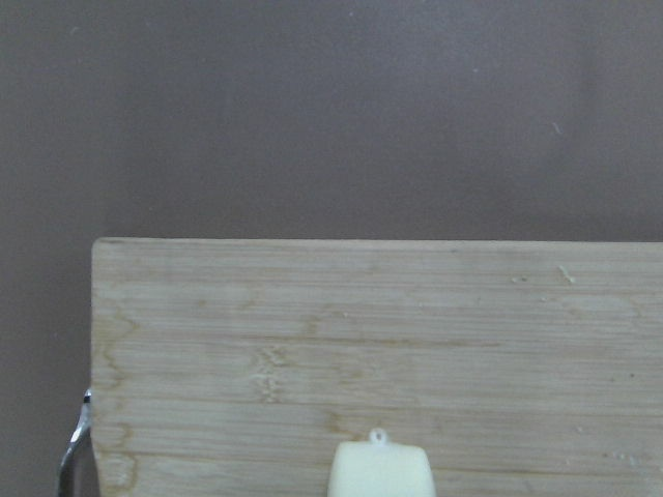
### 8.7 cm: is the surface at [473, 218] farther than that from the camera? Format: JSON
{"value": true}

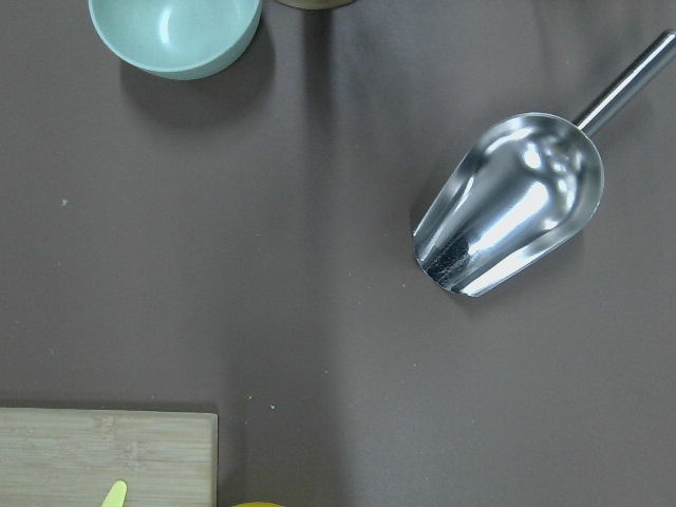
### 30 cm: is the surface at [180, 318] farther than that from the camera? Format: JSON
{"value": true}

